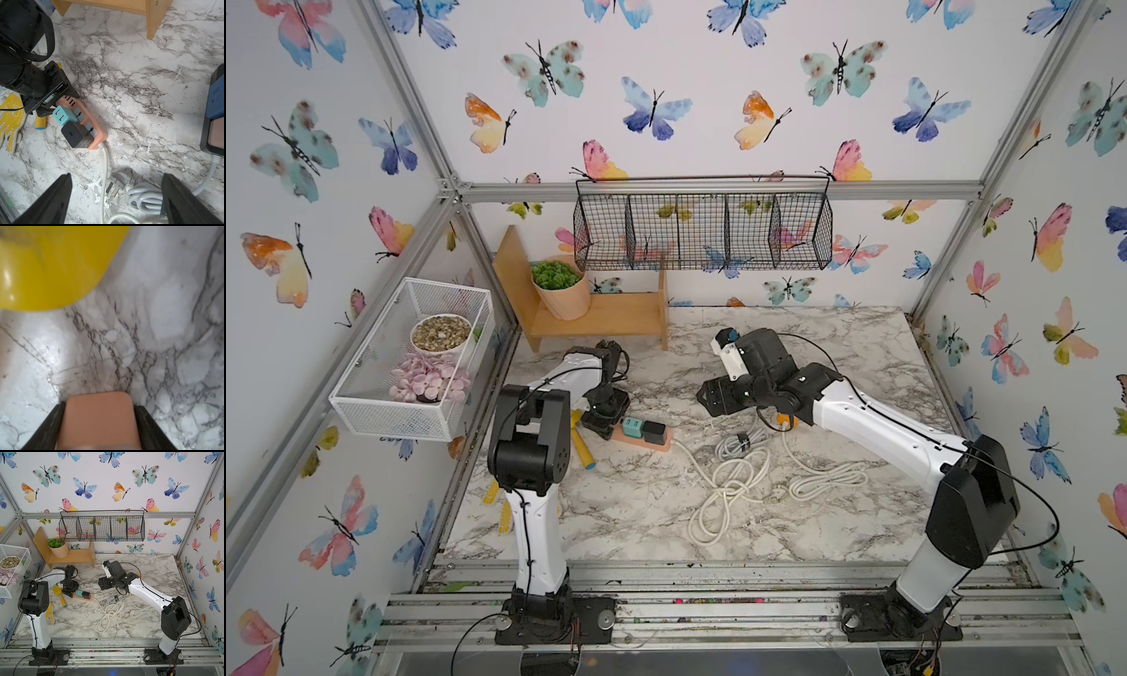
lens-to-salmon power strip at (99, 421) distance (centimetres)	7.8
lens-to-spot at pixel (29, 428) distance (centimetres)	10.2
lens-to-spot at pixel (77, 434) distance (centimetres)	7.2
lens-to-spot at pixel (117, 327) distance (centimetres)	7.2
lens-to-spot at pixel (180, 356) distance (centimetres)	8.5
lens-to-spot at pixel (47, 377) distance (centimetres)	8.2
